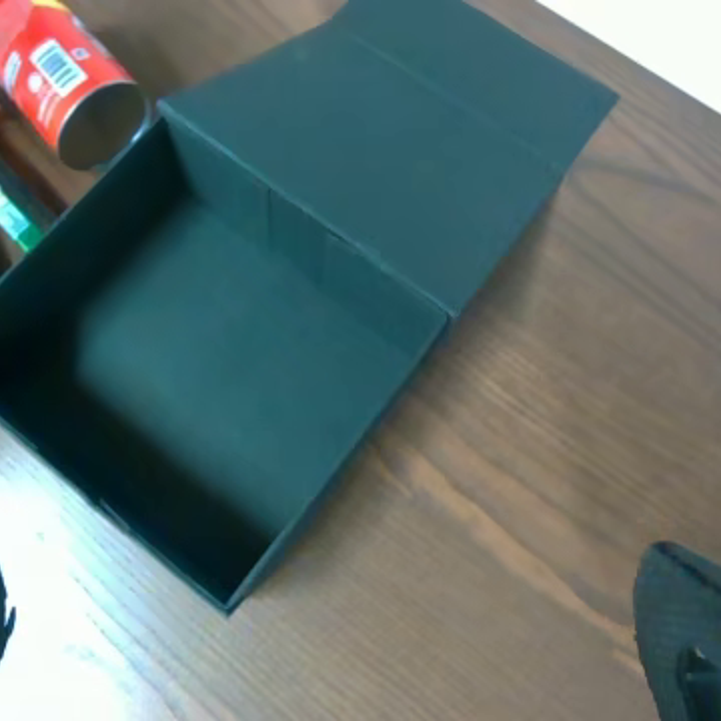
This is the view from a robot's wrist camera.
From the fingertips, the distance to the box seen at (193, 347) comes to 31.7 cm.
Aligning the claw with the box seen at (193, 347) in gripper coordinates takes 7.4 cm to the left and 9.0 cm down.
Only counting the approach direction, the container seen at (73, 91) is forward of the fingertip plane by 32.9 cm.
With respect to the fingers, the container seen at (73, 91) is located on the left.
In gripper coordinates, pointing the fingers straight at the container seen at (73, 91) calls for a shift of 13.9 cm to the left and 5.6 cm up.
